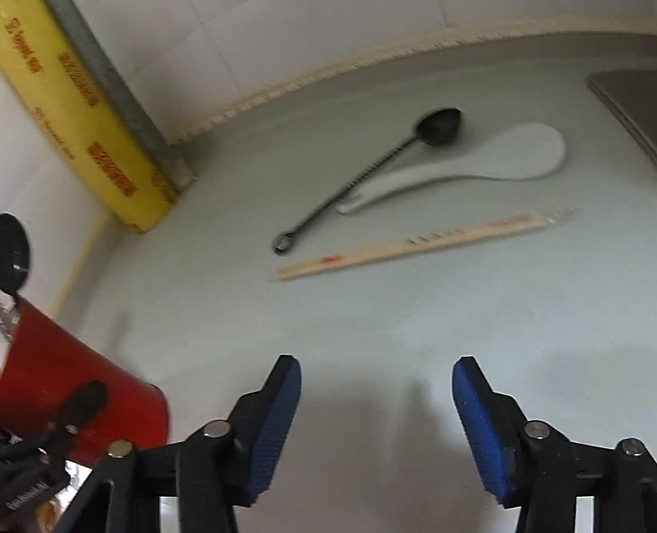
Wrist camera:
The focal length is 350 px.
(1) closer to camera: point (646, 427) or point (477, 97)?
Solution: point (646, 427)
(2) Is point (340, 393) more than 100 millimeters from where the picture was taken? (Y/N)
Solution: Y
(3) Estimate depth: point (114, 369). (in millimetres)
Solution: 203 millimeters
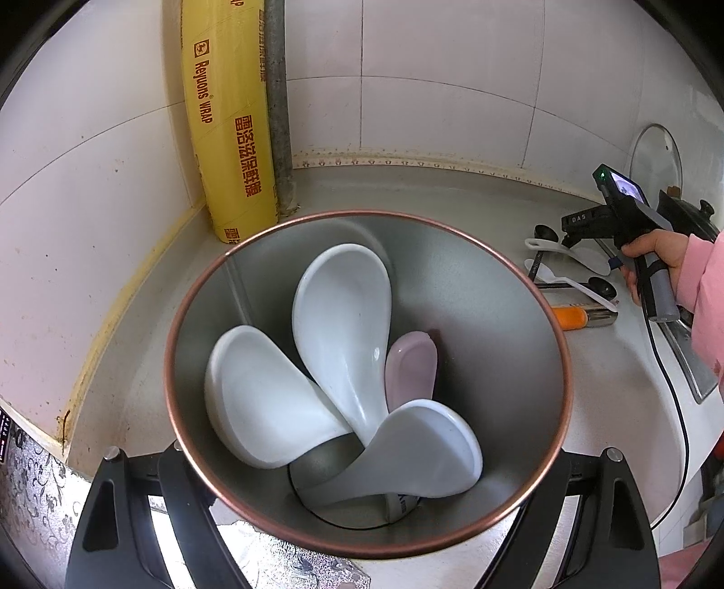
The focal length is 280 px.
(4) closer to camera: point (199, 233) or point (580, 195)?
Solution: point (199, 233)
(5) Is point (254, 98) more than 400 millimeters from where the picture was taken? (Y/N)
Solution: N
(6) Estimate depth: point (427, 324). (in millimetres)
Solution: 103 millimeters
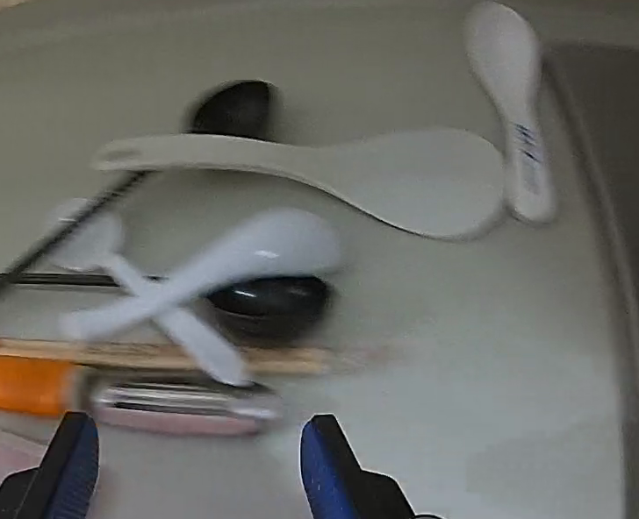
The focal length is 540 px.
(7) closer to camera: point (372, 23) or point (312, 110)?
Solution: point (312, 110)
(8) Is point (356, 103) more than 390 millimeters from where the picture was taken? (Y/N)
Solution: N
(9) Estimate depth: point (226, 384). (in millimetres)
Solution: 191 millimeters
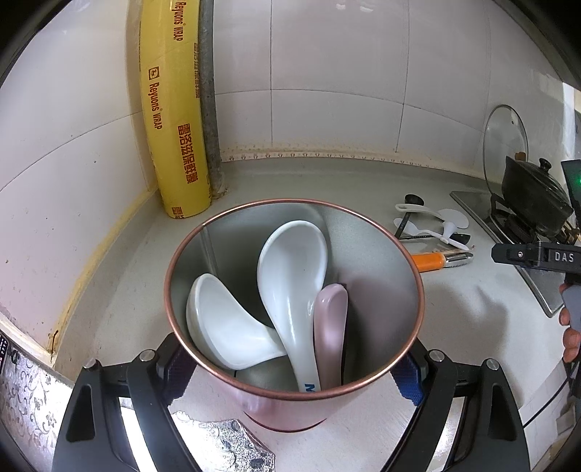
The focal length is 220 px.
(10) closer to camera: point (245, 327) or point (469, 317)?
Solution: point (245, 327)
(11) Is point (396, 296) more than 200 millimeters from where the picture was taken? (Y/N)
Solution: N
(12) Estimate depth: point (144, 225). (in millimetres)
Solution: 287 millimeters
